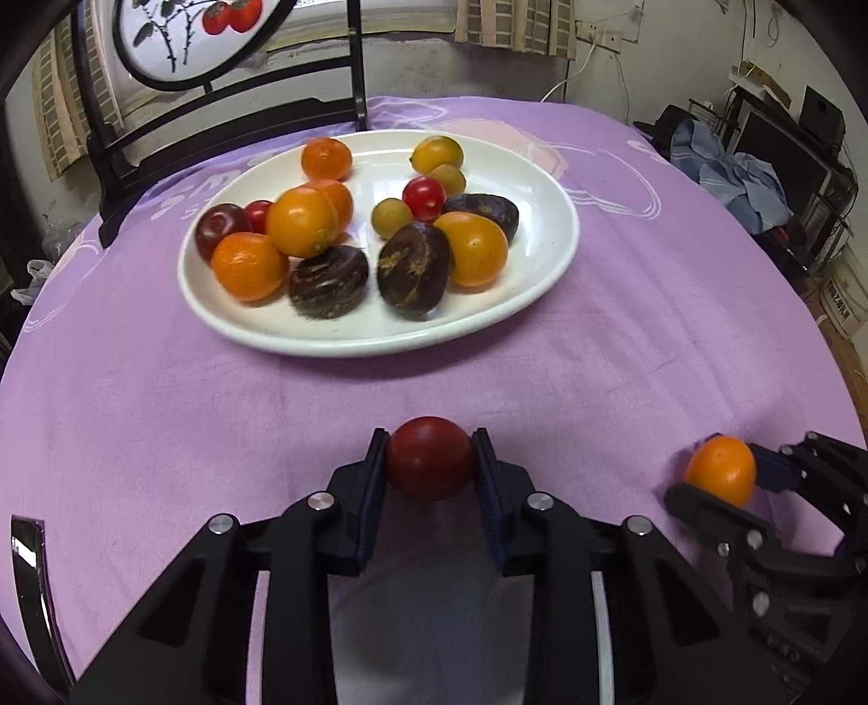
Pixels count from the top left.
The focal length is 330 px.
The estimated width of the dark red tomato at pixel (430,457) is 2.8 centimeters.
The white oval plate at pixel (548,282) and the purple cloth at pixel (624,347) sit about 6.8 centimeters from each other.
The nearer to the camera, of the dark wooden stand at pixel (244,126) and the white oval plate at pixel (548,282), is the white oval plate.
